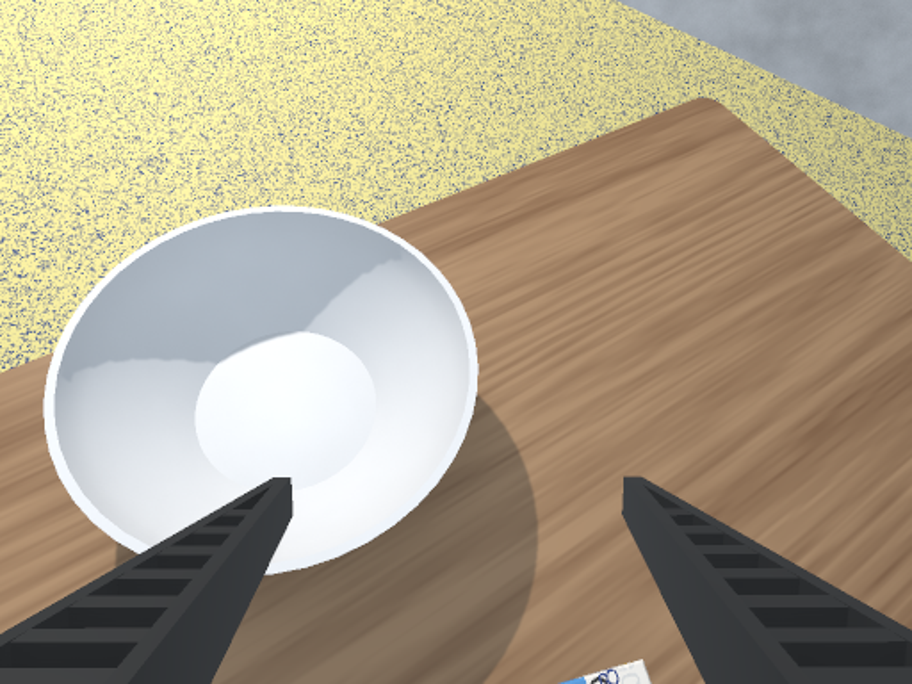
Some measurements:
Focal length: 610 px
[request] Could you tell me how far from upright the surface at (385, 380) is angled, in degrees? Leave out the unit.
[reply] 52
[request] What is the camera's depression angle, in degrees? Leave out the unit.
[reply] 58
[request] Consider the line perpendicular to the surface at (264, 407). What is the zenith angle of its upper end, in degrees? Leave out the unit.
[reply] 0
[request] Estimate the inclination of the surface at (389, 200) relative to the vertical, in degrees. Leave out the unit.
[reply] 90
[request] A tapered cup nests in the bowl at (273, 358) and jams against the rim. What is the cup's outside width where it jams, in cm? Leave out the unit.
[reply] 13.2
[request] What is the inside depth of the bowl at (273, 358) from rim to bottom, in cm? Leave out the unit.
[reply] 3.6
